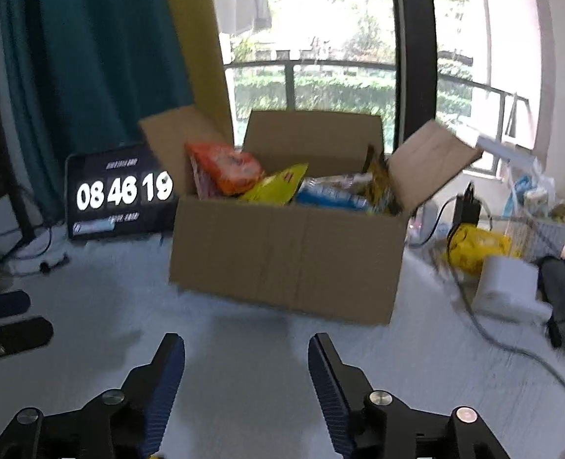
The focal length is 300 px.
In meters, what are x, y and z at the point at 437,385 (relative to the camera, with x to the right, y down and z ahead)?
(0.169, 0.156, 0.257)

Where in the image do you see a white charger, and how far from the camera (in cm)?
(506, 283), 29.0 cm

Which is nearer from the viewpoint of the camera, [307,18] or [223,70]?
[223,70]

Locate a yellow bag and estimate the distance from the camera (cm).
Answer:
[477,243], 38.1 cm

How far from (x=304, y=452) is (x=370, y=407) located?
0.195 meters

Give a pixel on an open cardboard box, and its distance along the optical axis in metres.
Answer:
[290,263], 0.321 metres

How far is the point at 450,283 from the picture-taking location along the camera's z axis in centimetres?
39.7

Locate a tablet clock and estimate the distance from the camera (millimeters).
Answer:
(123, 194), 501 millimeters

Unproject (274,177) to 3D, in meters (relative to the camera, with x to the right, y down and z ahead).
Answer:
(-0.010, -0.073, 0.416)

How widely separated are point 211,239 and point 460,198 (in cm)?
41.2

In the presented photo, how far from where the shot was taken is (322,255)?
1.034ft

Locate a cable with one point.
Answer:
(521, 347)

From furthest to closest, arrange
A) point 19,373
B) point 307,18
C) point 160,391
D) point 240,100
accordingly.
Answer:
point 240,100 → point 307,18 → point 19,373 → point 160,391

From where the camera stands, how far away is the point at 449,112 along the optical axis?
1739 millimetres

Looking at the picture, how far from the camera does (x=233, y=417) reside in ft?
0.777

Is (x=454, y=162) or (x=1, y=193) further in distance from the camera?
(x=1, y=193)

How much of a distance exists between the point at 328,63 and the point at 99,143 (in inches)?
64.86

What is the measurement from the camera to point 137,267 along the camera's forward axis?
0.441 m

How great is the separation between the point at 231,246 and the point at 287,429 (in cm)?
20.0

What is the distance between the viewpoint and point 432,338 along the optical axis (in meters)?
0.316

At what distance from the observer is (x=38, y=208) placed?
541 mm

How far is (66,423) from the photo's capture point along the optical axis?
0.054 m
